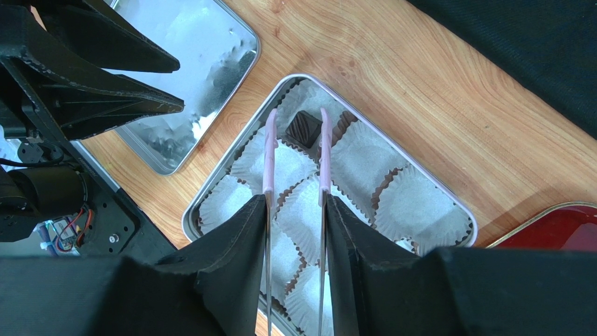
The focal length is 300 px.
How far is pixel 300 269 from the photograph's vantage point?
0.916ft

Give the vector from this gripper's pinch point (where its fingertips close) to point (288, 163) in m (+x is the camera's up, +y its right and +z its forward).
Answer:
(0.020, -0.005, 0.121)

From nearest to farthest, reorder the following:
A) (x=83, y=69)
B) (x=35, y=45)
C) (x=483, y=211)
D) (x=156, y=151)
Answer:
(x=35, y=45) → (x=83, y=69) → (x=483, y=211) → (x=156, y=151)

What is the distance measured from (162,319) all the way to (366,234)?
0.204 ft

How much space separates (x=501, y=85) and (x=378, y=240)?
22.1cm

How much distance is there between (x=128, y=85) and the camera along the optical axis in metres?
0.183

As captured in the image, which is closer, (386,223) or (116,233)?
(386,223)

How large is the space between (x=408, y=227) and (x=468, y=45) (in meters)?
0.156

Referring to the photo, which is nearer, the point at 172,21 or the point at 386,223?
the point at 386,223

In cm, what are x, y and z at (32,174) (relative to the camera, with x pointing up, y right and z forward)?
(-0.8, -27.8, 31.6)

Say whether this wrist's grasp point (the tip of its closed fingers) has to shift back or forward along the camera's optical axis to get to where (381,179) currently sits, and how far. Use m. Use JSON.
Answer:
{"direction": "forward", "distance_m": 0.103}

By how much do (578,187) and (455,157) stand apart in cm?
8.9

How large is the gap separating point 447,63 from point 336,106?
9.7cm

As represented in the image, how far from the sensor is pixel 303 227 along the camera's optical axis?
273 millimetres

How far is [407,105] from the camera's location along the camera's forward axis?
25.8 centimetres

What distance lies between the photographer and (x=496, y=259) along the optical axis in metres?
0.033

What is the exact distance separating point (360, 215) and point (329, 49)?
0.493 feet

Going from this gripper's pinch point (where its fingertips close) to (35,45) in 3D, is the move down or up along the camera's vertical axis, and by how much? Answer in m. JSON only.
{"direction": "up", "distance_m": 0.069}

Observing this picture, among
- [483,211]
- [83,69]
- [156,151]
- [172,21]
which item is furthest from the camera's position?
[156,151]

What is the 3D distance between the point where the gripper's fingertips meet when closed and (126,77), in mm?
132

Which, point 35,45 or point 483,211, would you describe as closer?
point 35,45

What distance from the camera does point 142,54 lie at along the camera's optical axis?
21.5cm

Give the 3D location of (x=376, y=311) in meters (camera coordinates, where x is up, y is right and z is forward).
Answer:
(-0.027, 0.016, 0.057)

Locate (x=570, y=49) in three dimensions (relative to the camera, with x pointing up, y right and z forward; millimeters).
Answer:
(83, 196, 213)

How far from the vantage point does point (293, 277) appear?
28.4 centimetres

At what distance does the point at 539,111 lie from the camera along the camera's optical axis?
23.1cm

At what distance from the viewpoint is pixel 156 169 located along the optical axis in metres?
0.337
